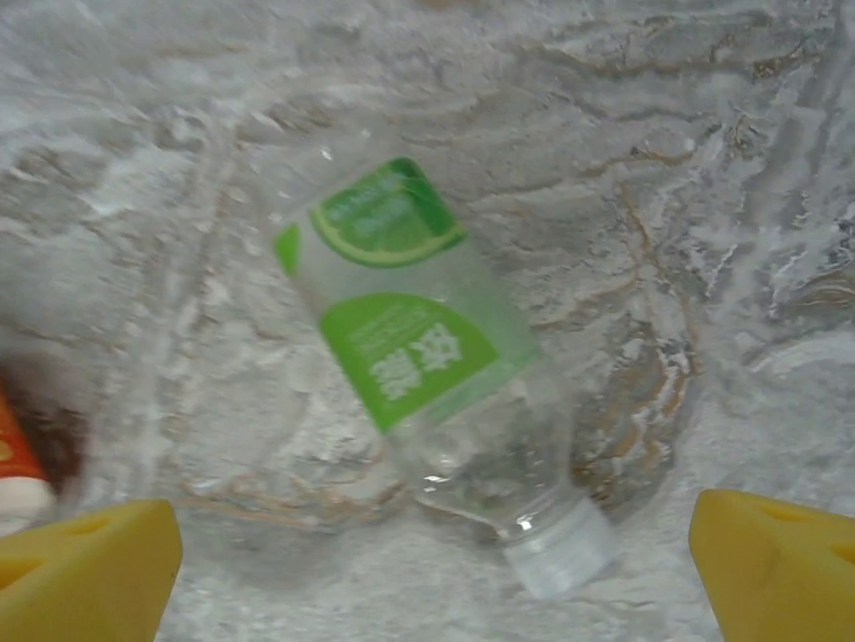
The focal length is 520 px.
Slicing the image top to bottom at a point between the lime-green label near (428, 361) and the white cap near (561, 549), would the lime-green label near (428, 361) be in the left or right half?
left

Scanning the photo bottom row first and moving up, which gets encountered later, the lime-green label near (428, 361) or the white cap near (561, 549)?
the lime-green label

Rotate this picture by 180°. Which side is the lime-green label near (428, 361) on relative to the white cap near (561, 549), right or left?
right

